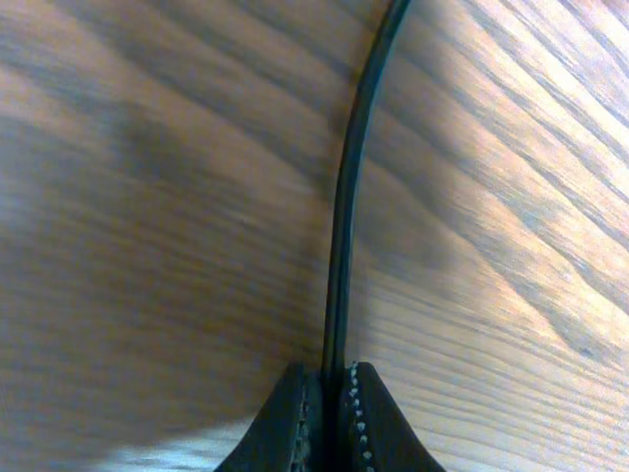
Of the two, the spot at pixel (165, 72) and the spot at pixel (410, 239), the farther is the spot at pixel (410, 239).
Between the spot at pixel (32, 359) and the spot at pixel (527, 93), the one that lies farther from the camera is the spot at pixel (527, 93).
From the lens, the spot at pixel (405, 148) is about 0.102 meters away.
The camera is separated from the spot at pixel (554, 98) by 0.117 meters.
